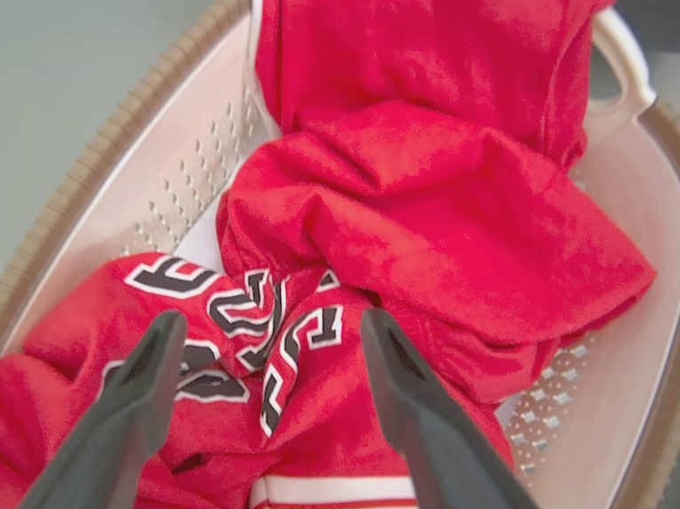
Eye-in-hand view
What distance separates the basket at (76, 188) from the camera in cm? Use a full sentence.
The basket at (76, 188) appears at a camera distance of 14.6cm.
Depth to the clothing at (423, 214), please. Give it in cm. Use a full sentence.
The estimated depth of the clothing at (423, 214) from the camera is 20.1cm.
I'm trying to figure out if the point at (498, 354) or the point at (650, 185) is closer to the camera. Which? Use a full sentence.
Checking the point at (498, 354) against the point at (650, 185), the one with less depth is the point at (498, 354).
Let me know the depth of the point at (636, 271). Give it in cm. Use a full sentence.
From where the picture was taken, the point at (636, 271) is about 19.5cm away.
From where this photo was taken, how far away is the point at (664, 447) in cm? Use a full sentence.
The camera is separated from the point at (664, 447) by 16.9cm.
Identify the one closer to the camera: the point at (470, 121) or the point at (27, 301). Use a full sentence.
In the depth comparison of the point at (470, 121) and the point at (27, 301), the closer one is the point at (27, 301).
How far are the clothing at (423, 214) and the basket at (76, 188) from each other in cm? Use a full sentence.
The 3D distance between the clothing at (423, 214) and the basket at (76, 188) comes to 14.3cm.
